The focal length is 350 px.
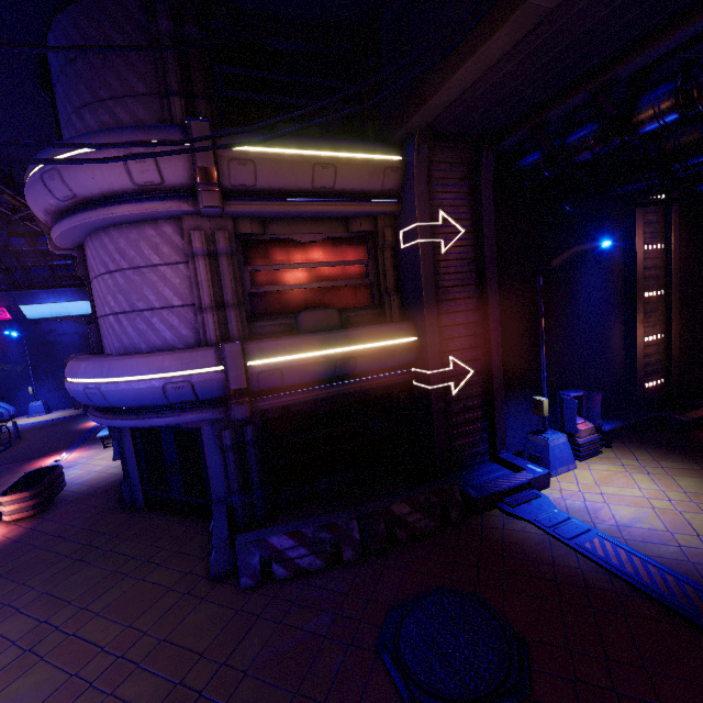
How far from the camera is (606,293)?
12.4m

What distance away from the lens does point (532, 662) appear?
16.3ft

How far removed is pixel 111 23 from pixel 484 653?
13742 millimetres

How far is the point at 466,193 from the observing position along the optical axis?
9664mm

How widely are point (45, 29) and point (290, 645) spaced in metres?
14.4

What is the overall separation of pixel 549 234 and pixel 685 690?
10.6 metres

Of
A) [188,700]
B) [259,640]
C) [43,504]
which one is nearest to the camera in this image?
[188,700]

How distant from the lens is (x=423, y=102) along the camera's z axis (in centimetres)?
741

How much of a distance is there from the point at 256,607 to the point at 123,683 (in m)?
2.06

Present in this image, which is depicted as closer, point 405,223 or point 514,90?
point 514,90

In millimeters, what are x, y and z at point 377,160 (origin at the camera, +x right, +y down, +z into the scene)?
(645, -4761, 8781)

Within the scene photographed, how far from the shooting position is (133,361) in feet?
25.2

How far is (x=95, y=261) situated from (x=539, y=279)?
11687 millimetres

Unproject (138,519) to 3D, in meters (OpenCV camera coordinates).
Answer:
(-5.99, 4.72, 9.90)

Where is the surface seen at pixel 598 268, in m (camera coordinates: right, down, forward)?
(8.48, -2.85, 12.09)

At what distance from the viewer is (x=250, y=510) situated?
901 cm

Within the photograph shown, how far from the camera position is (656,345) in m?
13.3

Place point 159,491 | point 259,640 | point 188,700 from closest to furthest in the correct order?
point 188,700
point 259,640
point 159,491

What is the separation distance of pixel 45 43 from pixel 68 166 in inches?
192

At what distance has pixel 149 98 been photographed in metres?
7.83

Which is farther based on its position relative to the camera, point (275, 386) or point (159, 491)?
point (159, 491)

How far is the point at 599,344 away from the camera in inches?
488

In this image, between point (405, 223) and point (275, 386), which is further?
point (405, 223)
